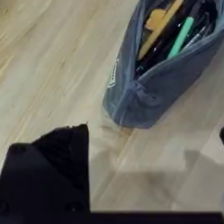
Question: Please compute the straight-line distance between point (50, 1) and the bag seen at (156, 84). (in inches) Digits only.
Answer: 10.0

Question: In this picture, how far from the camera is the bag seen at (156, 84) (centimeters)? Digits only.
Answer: 35.5

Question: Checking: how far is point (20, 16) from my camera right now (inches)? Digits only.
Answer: 19.0

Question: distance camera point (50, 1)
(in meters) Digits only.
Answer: 0.482

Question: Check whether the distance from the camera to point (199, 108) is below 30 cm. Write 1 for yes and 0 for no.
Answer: 0

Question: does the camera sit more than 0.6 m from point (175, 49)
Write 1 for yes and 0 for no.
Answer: 0

